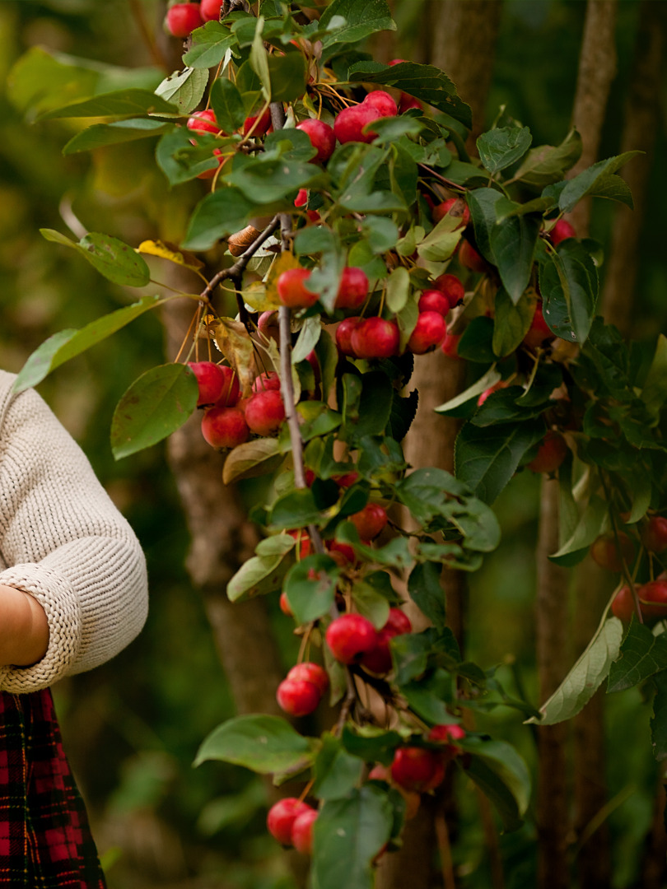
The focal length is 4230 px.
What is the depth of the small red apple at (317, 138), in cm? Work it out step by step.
Opposite edges: (307, 118), (325, 162)
Real size ≈ 2.5 cm
Size in the image = √((325 − 307)² + (162 − 118)²) = 48 px
Distance from the camera = focal length × real size ÷ size in the image = 4230 × 2.5 ÷ 48 = 220.3 cm
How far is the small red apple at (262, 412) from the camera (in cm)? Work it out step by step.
Opposite edges: (264, 390), (264, 435)
Real size ≈ 2.4 cm
Size in the image = 435 − 390 = 45 px
Distance from the camera = focal length × real size ÷ size in the image = 4230 × 2.4 ÷ 45 = 225.6 cm
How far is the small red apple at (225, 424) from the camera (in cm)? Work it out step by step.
Opposite edges: (201, 428), (249, 429)
Real size ≈ 2.6 cm
Size in the image = √((249 − 201)² + (429 − 428)²) = 48 px
Distance from the camera = focal length × real size ÷ size in the image = 4230 × 2.6 ÷ 48 = 229.1 cm
